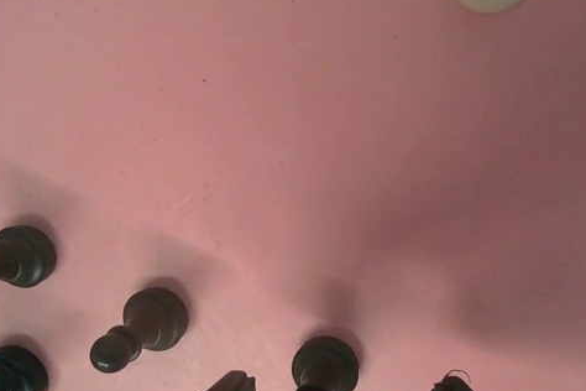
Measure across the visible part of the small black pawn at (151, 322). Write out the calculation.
Real span ≈ 2.3 cm
Opposite edges: (112, 372), (174, 294)
Apparent span = sqrt((174 - 112)^2 + (372 - 294)^2) = 100 px
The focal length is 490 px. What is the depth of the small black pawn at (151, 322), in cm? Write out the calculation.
Depth = focal length * real span / apparent span = 490 * 2.3 / 100 = 11.3 cm
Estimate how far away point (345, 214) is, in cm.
10.7
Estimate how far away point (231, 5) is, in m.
0.10
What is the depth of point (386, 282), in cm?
10.9
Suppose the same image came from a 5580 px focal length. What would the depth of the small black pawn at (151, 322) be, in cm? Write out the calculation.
Depth = focal length * real span / apparent span = 5580 * 2.3 / 100 = 128.3 cm
